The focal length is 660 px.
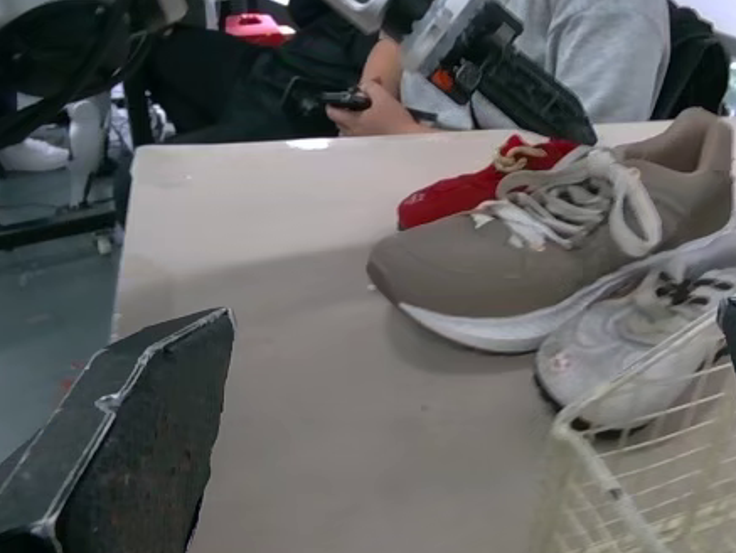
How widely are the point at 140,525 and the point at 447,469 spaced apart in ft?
0.777

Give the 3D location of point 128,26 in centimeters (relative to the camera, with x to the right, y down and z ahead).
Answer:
(-11.8, -12.4, 33.0)

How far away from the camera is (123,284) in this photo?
41.7cm

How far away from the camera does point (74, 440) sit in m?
0.066

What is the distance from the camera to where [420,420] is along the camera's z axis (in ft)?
1.046

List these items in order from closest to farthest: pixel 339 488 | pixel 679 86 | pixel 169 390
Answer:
pixel 169 390 < pixel 339 488 < pixel 679 86

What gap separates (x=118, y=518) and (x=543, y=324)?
30.4 cm

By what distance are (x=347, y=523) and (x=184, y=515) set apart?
0.658 ft

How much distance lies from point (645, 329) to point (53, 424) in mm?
290

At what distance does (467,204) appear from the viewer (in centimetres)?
42.7

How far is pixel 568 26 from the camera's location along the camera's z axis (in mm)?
808

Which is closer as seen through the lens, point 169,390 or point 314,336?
point 169,390

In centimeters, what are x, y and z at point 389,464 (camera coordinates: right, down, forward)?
(1.0, 8.4, 29.6)

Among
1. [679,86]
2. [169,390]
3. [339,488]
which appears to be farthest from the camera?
[679,86]

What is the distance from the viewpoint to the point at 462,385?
0.339m

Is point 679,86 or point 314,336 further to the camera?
point 679,86

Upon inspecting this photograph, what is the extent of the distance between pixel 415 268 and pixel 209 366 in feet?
0.878

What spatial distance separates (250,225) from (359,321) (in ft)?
0.446

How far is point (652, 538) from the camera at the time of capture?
0.499ft

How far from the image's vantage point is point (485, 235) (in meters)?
0.357

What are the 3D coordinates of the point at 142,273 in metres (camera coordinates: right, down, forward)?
(-0.142, -0.002, 0.426)

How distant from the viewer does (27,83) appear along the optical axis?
0.321 metres

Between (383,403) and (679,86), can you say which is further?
(679,86)
